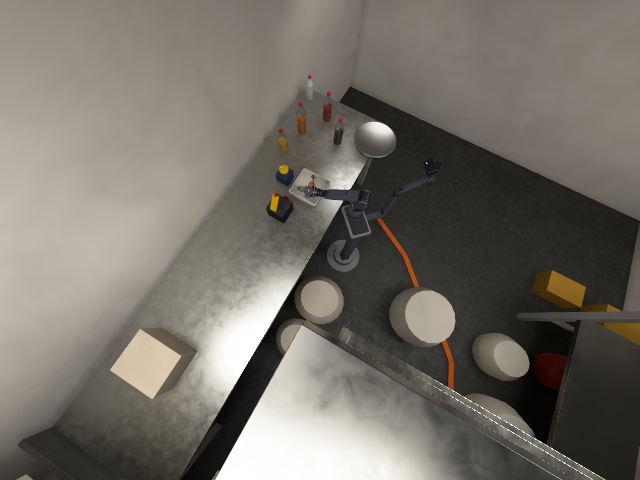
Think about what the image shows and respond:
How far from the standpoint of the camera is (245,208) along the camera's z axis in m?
1.942

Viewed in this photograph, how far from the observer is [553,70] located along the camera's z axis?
2302mm

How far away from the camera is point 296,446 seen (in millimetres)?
427

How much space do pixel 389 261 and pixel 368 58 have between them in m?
2.456

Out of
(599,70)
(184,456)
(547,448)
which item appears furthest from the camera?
(599,70)

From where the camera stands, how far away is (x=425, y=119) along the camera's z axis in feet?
11.115

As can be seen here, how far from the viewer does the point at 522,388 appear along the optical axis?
251.4 centimetres

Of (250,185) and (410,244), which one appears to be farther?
(410,244)

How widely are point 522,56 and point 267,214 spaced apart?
2.734 metres

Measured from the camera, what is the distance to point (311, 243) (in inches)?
74.04

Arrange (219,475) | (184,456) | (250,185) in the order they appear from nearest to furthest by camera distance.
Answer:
(219,475) < (184,456) < (250,185)

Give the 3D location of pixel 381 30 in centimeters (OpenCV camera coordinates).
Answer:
(66.3, -225.9, 273.6)

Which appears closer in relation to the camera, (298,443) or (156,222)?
(298,443)

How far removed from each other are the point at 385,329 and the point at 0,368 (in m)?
2.594

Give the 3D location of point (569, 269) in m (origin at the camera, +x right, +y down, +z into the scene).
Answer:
(2.838, 0.336, 2.885)

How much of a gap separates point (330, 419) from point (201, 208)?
1.729 m

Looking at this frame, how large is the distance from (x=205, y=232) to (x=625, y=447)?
11.211 feet

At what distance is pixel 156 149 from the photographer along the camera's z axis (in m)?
1.254

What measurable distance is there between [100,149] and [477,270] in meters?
3.293

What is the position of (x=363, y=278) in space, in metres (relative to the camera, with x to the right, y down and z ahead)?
(0.476, 0.421, 2.774)

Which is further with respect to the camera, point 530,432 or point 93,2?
point 530,432

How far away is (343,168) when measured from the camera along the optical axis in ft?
6.801

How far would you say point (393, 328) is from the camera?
8.423ft
